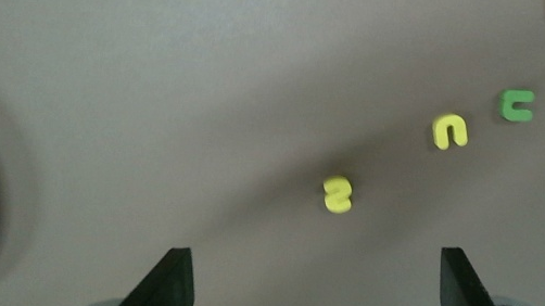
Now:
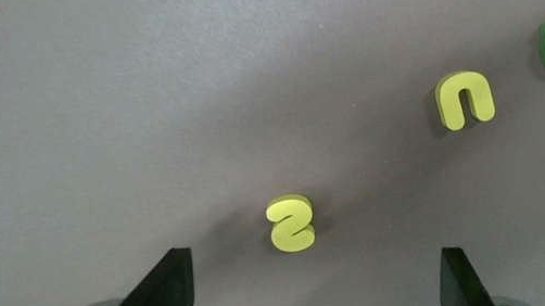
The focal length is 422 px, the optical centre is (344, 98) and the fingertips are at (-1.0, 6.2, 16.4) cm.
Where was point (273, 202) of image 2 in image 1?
[327, 180]
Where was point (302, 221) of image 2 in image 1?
[345, 193]
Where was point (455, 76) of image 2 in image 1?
[445, 117]
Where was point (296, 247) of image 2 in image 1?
[340, 210]
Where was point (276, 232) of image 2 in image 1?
[328, 198]
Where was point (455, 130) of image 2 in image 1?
[442, 149]
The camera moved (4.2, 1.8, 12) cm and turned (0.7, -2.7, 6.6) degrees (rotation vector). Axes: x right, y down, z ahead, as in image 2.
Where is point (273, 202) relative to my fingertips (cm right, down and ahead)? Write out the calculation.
In image 1: (327, 180)
Lens distortion: small
Without the rotation = (327, 180) rotated by (-0.7, 2.7, -6.6) degrees = (357, 186)
Shift in x = 357 - 273 = 84 px
Pixels from centre = 357 - 344 = 13 px
Depth = (focal length × move right - pixels from centre × move ahead) / shift = (422 × 4.2 - 13 × 12) / 84 = (1772.4 - 156) / 84 = 1616.4 / 84 = 19.2 cm
Right of the camera = (x - centre x) × depth / focal length = (273 - 344) × 19.2 / 422 = -3.2 cm
Down from the camera = (y - centre y) × depth / focal length = (202 - 98) × 19.2 / 422 = 4.7 cm
From the fingertips = (right, down, depth) - fingertips = (-3.2, 4.7, 19.2) - (-1.0, 6.2, 16.4) = (-2.2, -1.5, 2.8) cm
Between the fingers? no
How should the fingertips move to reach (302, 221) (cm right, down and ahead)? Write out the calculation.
In image 1: (345, 193)
Lens distortion: small
Without the rotation = (345, 193) rotated by (-0.7, 2.7, -6.6) degrees = (376, 197)
Shift in x = 376 - 302 = 74 px
Pixels from centre = 376 - 344 = 32 px
Depth = (focal length × move right - pixels from centre × move ahead) / shift = (422 × 4.2 - 32 × 12) / 74 = (1772.4 - 384) / 74 = 1388.4 / 74 = 18.8 cm
Right of the camera = (x - centre x) × depth / focal length = (302 - 344) × 18.8 / 422 = -1.9 cm
Down from the camera = (y - centre y) × depth / focal length = (221 - 98) × 18.8 / 422 = 5.5 cm
From the fingertips = (right, down, depth) - fingertips = (-1.9, 5.5, 18.8) - (-1.0, 6.2, 16.4) = (-0.9, -0.7, 2.4) cm
Between the fingers? no
